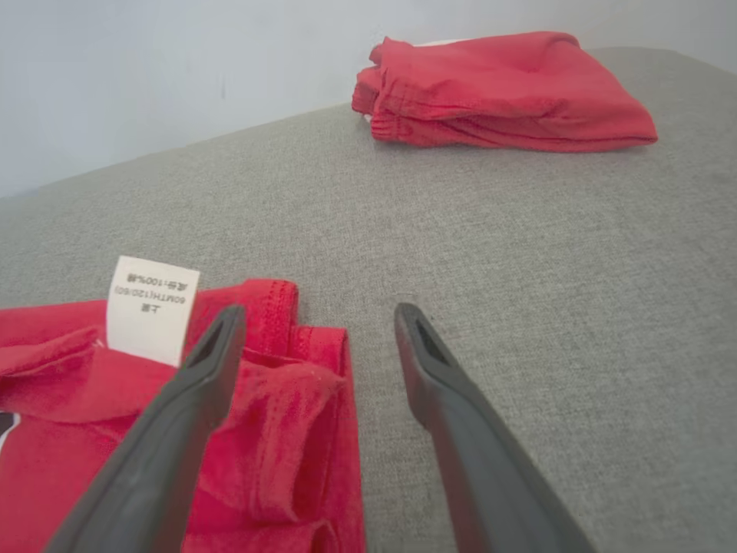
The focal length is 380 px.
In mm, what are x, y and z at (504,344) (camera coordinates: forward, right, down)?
(145, 50, 25)

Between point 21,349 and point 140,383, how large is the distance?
0.073m

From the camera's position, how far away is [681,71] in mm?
287

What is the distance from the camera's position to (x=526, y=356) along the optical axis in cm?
14.1

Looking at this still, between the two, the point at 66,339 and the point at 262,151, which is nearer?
the point at 66,339

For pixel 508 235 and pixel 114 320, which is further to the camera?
pixel 508 235

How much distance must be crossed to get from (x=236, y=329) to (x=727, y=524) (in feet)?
0.458

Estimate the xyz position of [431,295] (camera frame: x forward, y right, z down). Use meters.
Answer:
(0.162, 0.026, 0.008)

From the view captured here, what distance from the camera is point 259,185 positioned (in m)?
0.236

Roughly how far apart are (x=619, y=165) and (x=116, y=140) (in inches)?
22.31

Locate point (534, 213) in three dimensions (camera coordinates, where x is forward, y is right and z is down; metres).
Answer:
(0.186, 0.078, -0.030)

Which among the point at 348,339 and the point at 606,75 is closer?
the point at 348,339

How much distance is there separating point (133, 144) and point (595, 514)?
59.8 cm

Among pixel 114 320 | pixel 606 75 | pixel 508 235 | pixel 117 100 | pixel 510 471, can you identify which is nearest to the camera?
pixel 510 471

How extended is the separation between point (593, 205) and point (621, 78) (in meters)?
0.170

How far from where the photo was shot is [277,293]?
14.4cm

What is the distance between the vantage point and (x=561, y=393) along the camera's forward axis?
0.431 feet

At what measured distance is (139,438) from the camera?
63 millimetres

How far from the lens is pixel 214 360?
8.2 cm

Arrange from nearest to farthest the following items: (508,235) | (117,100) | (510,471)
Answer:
(510,471) → (508,235) → (117,100)

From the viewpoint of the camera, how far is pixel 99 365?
121mm

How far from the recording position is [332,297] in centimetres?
16.8

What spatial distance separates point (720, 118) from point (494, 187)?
0.150 m
